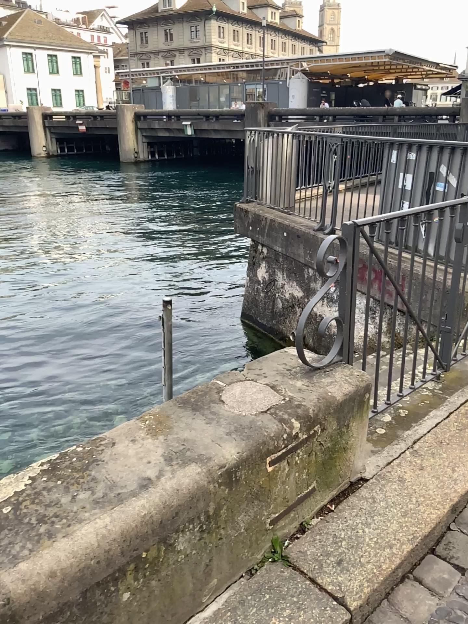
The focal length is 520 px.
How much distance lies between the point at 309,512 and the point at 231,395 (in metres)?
0.54

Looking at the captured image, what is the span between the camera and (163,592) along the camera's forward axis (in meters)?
1.47

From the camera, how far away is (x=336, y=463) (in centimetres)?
206

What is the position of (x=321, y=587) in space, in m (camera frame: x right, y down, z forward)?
(0.28, 0.91, 1.67)

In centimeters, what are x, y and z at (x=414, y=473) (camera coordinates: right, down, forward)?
(77, 71, 219)

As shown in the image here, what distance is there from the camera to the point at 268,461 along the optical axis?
1.70 metres

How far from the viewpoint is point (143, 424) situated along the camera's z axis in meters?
1.71

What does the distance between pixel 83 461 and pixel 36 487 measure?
0.50ft

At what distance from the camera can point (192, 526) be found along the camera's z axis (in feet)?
4.92

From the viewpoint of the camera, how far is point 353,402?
203 centimetres

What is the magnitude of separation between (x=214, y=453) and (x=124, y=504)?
1.07ft

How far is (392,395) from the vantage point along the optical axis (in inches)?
110

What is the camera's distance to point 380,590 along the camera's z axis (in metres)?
1.73

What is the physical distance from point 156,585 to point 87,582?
26 cm

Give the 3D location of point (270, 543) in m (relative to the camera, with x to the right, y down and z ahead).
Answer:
(0.13, 0.82, 1.79)

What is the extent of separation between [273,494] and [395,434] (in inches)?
37.2

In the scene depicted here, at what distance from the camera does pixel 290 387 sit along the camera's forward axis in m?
1.97
